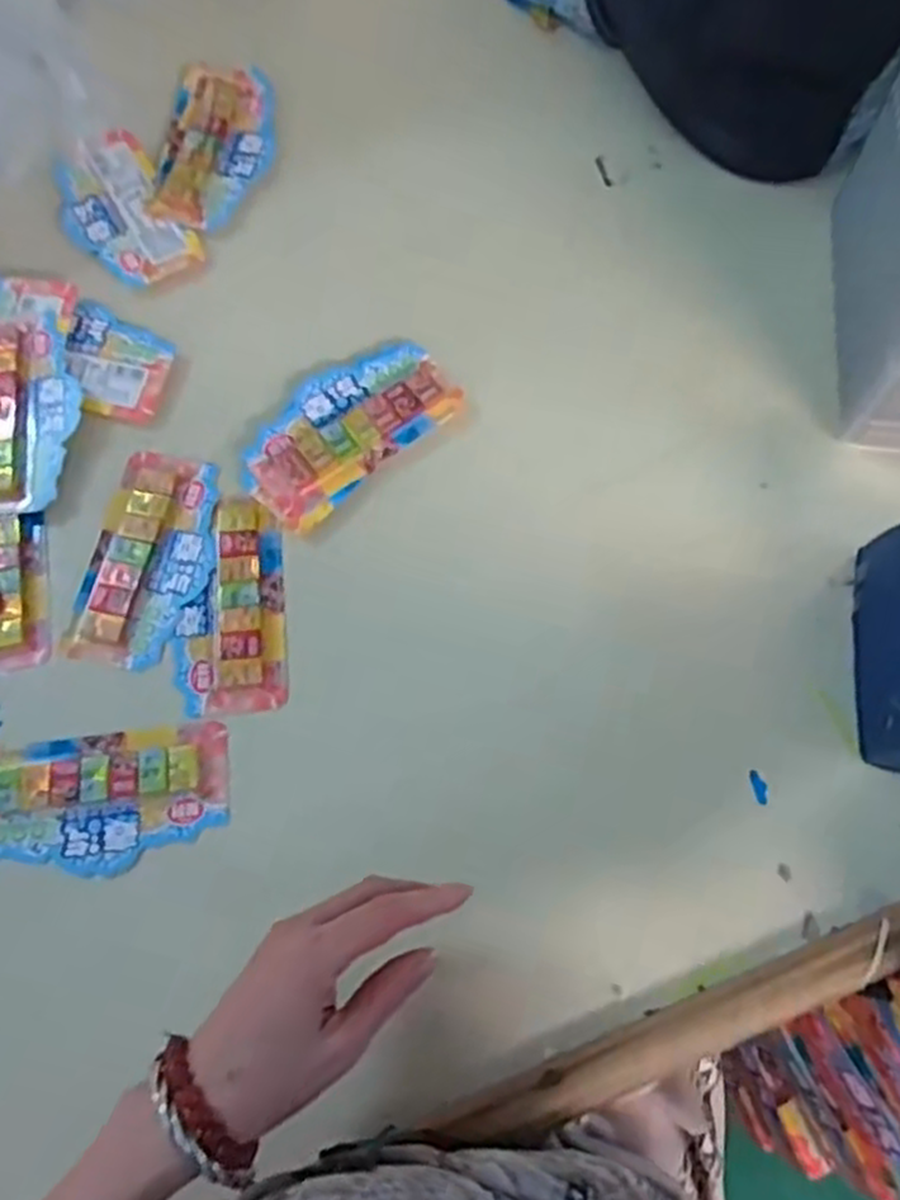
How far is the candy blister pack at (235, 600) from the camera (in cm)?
52.9
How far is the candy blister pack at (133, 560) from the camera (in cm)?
54.4
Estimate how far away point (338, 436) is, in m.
0.556
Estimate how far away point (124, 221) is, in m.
0.620
